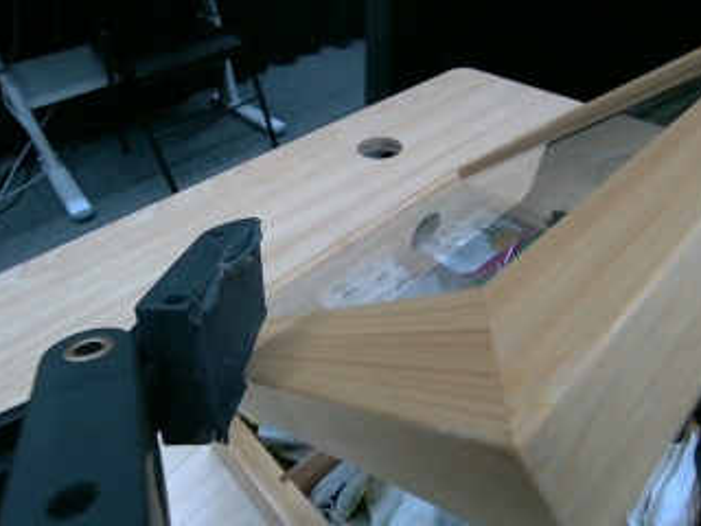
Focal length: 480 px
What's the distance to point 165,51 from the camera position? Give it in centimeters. 151
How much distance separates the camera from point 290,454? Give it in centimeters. 21
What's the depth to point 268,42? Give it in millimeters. 2388
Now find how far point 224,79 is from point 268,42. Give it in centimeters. 47
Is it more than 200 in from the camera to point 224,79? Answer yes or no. No
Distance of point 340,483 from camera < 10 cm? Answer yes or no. No
